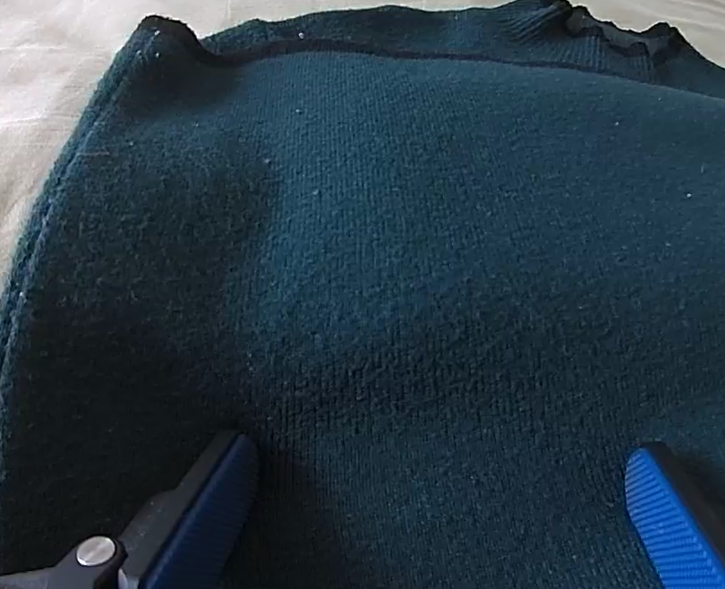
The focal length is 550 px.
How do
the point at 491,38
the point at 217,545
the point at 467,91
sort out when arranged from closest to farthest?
the point at 217,545 < the point at 467,91 < the point at 491,38

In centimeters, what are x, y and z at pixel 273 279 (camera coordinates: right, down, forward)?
(-2.1, -0.3, 12.9)

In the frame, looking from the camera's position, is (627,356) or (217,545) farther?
(627,356)

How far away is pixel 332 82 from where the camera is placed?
0.600 feet

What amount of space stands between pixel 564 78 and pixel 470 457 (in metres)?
0.157

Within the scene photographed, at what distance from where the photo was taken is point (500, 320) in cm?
12.2

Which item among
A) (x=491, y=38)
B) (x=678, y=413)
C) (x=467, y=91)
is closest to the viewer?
(x=678, y=413)

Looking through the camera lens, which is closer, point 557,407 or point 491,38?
point 557,407

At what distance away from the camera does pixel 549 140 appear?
16.4cm

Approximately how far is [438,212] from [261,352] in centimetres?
5.9

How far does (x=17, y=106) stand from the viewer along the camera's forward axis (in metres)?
0.188

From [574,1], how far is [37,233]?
36.6 cm

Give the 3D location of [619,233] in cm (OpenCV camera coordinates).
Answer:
(7.1, -1.7, 14.0)

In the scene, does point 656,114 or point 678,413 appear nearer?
point 678,413

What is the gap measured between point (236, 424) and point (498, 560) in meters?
0.059

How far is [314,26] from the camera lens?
224 millimetres

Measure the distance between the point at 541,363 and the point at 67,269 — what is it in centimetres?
11.4

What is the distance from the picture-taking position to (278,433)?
11.0 cm

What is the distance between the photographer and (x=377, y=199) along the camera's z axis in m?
0.145

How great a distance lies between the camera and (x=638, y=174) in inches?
6.23

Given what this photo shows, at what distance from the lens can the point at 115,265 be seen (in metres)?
0.124

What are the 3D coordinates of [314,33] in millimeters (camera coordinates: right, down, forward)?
(-24, -114, 223)

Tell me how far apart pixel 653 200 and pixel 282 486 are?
13.4 cm
